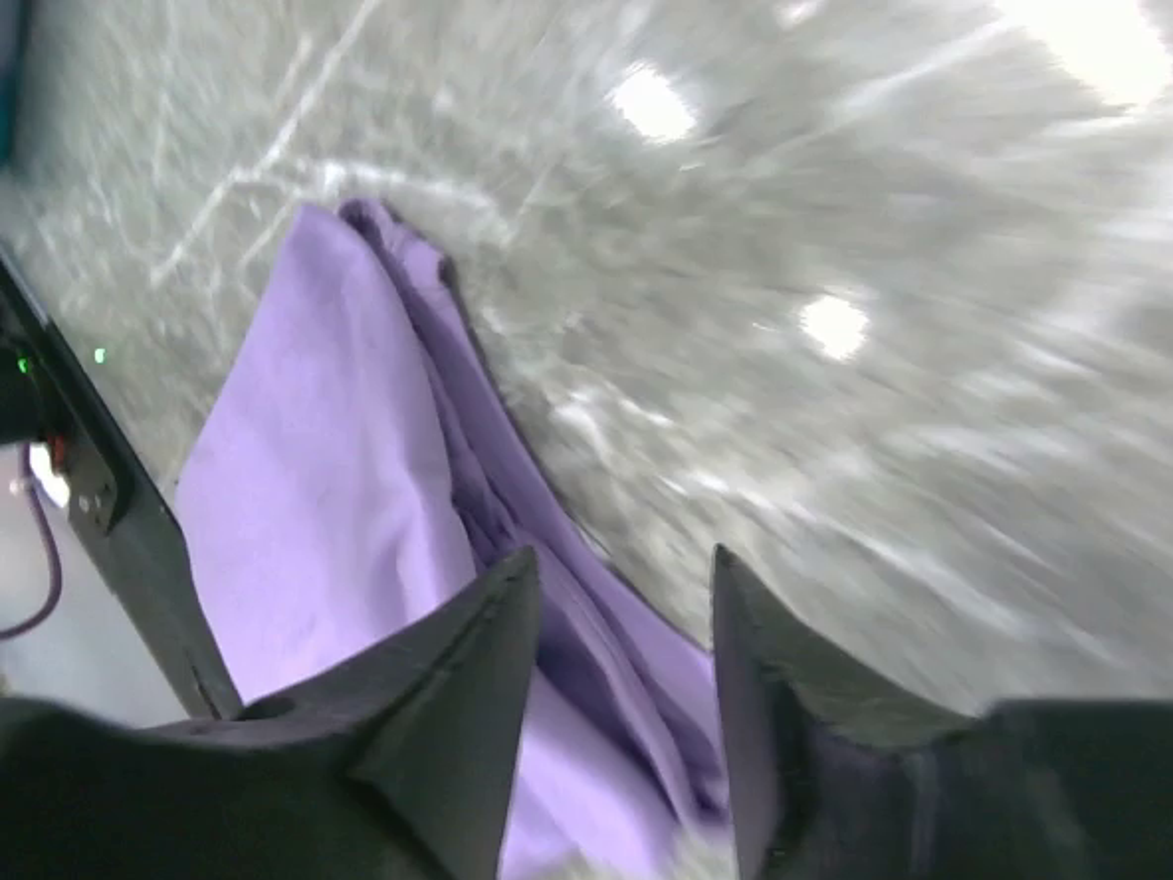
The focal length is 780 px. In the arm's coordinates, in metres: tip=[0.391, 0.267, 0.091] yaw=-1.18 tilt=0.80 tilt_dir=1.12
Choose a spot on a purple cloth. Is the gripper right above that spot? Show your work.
Purple cloth: pixel (359, 476)
Where the gripper would land: (791, 470)
Error right in the image ≈ -0.142 m
Error up in the image ≈ -0.020 m
Image right, in the arm's axes = (cos(yaw), sin(yaw)) = (cos(-1.18), sin(-1.18)) = (0.381, -0.925)
Image up, in the arm's axes = (-sin(yaw), cos(yaw)) = (0.925, 0.381)
Move = error right × image right + error up × image up = -0.142 × (0.381, -0.925) + (-0.020) × (0.925, 0.381) = (-0.073, 0.124) m
New position = tip + move = (0.391, 0.267) + (-0.073, 0.124) = (0.318, 0.391) m
Distance to move = √((-0.073)² + 0.124²) = 0.144 m
Lined up (within 0.02 m)? 0.144 ≥ 0.02, so no
